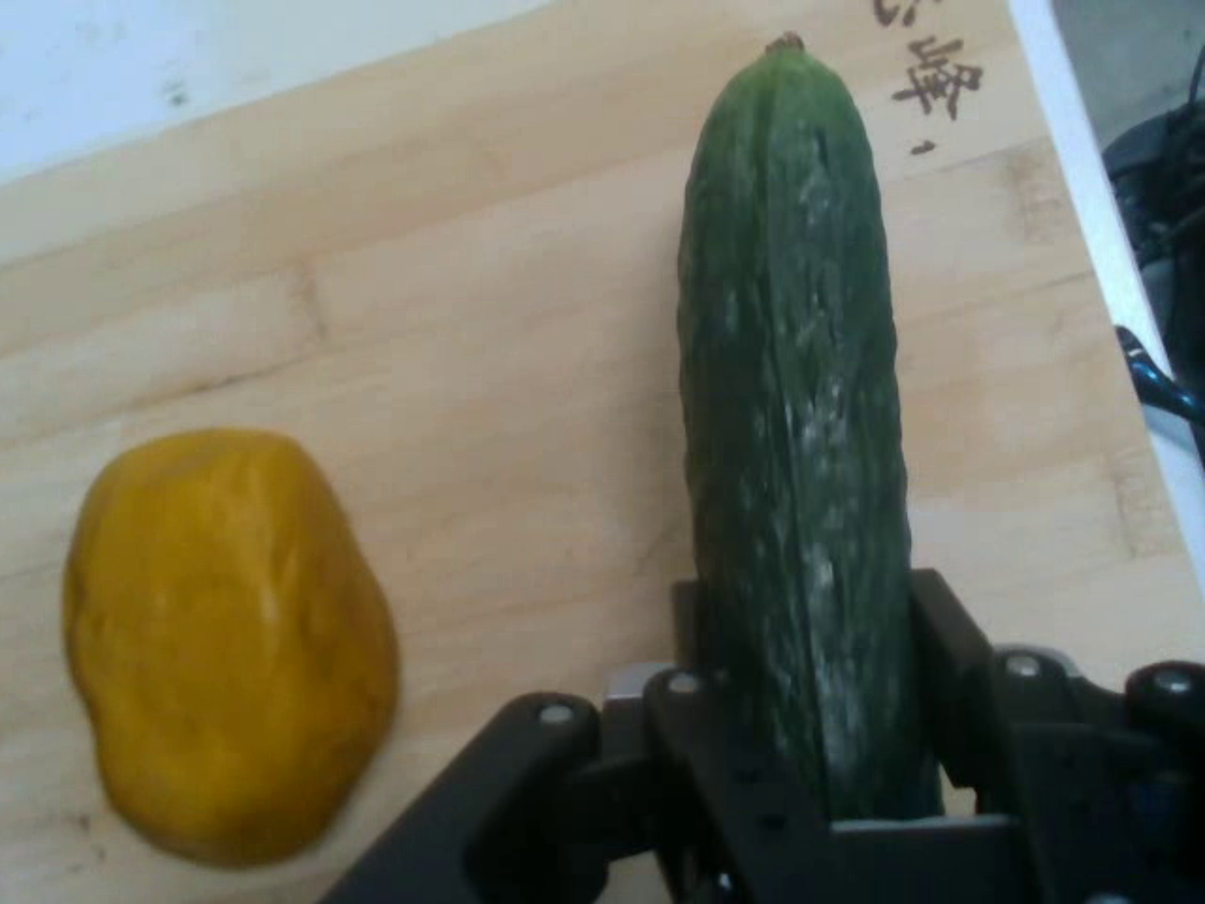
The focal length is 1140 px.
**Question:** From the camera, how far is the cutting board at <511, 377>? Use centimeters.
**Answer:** From the viewpoint of this photo, the cutting board at <511, 377> is 27.3 cm away.

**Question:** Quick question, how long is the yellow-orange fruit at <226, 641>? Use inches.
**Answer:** Lengthwise, the yellow-orange fruit at <226, 641> comes in at around 3.6 in.

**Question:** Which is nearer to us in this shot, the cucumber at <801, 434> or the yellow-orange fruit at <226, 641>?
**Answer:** Of the cucumber at <801, 434> and the yellow-orange fruit at <226, 641>, nearest the camera position is the cucumber.

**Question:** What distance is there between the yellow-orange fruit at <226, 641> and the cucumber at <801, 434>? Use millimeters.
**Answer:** The distance separating the yellow-orange fruit at <226, 641> and the cucumber at <801, 434> is roughly 124 mm.

